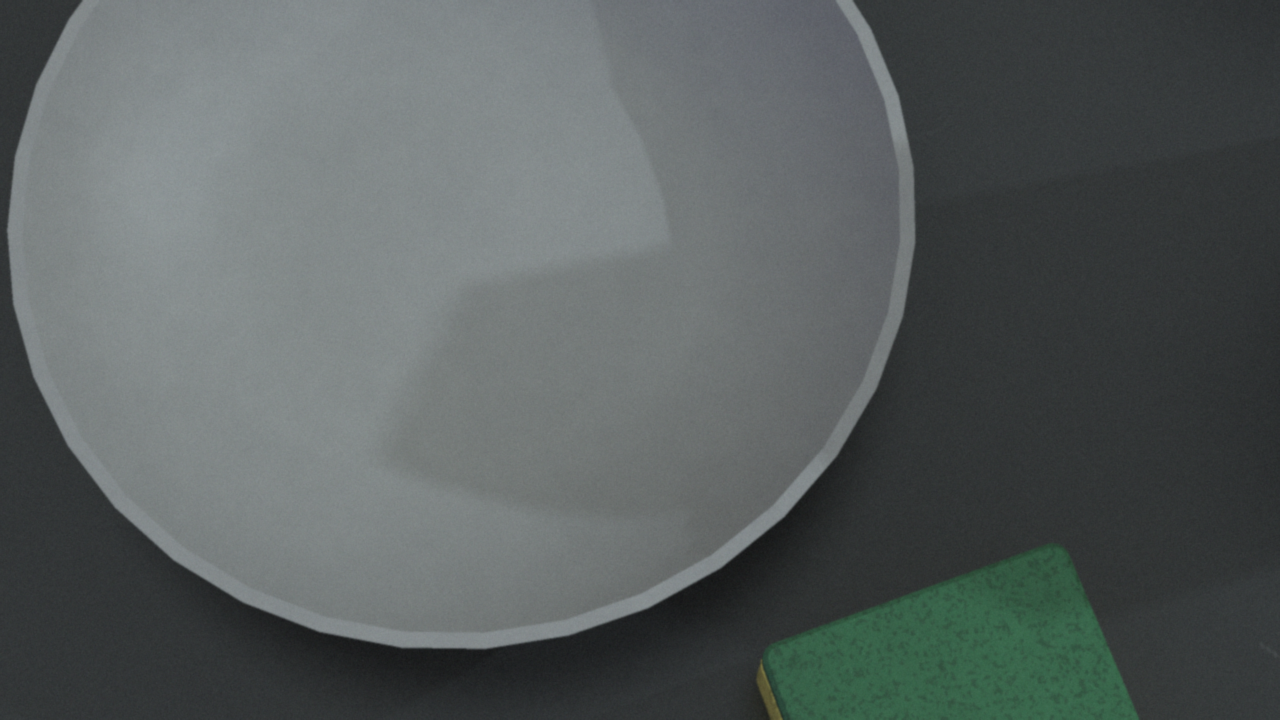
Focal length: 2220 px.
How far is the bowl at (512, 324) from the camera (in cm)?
43.9
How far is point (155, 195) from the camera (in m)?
0.474
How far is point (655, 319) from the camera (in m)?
0.476
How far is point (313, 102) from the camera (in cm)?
49.0
